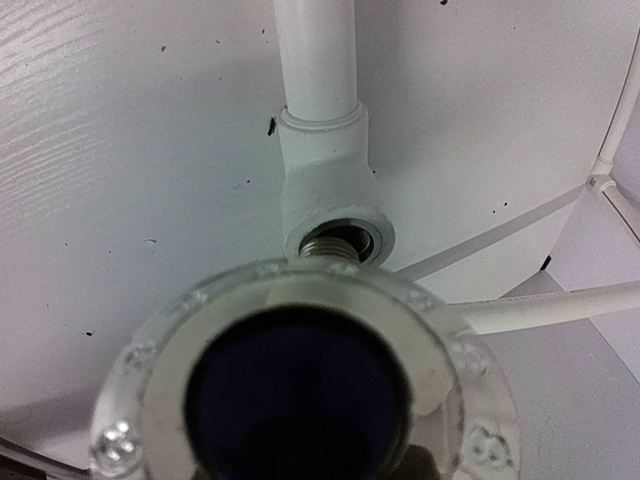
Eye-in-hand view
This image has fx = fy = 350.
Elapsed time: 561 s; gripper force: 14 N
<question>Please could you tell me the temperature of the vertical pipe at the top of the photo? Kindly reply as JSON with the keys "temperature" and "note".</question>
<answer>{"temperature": null, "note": "I'm sorry, but the pipe's temperature can't be told from a photo."}</answer>
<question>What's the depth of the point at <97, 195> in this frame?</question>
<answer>Estimated at 119 mm.</answer>
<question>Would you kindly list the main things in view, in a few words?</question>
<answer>White pipes, threaded part, clear-rimmed round object, pale walls</answer>
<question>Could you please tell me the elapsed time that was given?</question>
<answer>561 s</answer>
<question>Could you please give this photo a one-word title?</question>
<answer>Plumbing</answer>
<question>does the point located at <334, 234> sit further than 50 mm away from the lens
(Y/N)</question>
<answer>Y</answer>
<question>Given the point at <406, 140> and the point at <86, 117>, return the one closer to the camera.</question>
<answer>The point at <86, 117> is closer to the camera.</answer>
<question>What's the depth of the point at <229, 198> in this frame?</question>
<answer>It's about 150 mm away.</answer>
